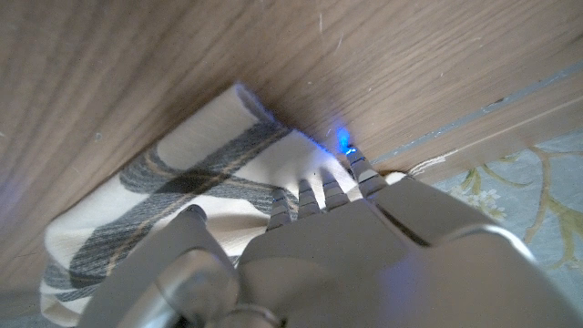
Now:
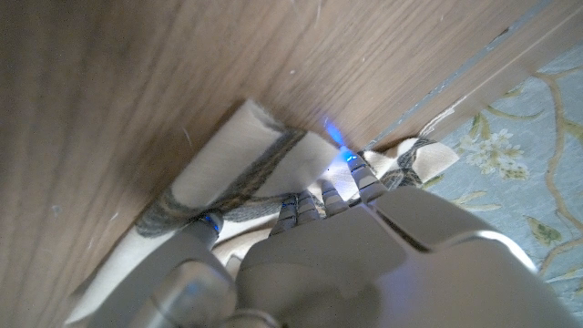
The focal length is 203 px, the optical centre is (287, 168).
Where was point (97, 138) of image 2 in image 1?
[149, 90]
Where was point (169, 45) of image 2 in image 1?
[224, 38]
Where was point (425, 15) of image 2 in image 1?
[428, 68]
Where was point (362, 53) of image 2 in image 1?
[369, 84]
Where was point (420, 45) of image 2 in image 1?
[421, 91]
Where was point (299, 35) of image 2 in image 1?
[320, 57]
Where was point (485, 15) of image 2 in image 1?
[481, 82]
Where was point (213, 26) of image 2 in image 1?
[258, 34]
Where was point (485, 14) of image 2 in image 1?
[482, 81]
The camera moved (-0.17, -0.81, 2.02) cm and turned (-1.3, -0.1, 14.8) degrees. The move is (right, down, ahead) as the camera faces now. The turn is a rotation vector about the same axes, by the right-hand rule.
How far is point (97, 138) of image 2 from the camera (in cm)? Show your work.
Same point in image 1: (149, 90)
Lens distortion: small
With the camera's turn undone = (149, 90) rotated by (1.3, 0.1, -14.8) degrees = (133, 123)
Disparity in x = 133 - 97 = 36 px
Pixels from centre = 133 - 287 = -154 px
Depth = (focal length * move right - pixels from centre * move ahead) / disparity = (203 * (-0.17) - (-154) * 2.02) / 36 = (-34.51 - (-311.08)) / 36 = 276.57 / 36 = 7.7 cm
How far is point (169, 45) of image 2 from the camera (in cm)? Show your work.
Same point in image 1: (224, 38)
Lens distortion: small, but non-square pixels can throw off triangulation
Depth ≈ 6.2 cm
